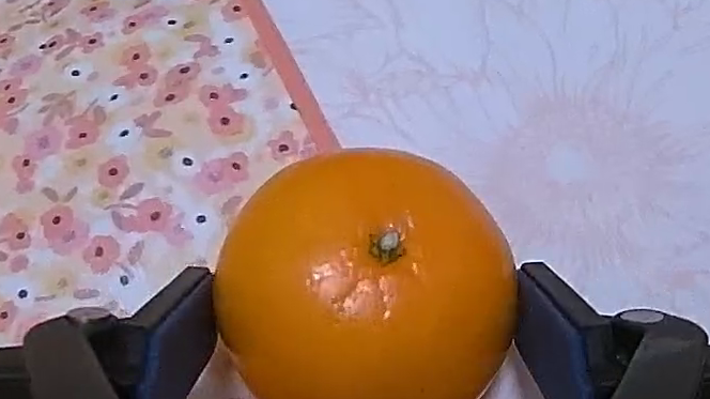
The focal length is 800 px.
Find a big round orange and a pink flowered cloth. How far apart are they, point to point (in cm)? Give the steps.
Big round orange: at (366, 300), depth ≈ 12.9 cm
Pink flowered cloth: at (66, 128), depth ≈ 20.8 cm
Gap across the image ≈ 8.6 cm
Depth gap = 20.8 - 12.9 = 7.9 cm
Distance = √(gap across the image² + depth gap²) = √(8.6² + 7.9²) = 11.7 cm
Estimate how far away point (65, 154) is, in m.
0.204
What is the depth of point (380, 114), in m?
0.209
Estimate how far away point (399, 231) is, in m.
0.135
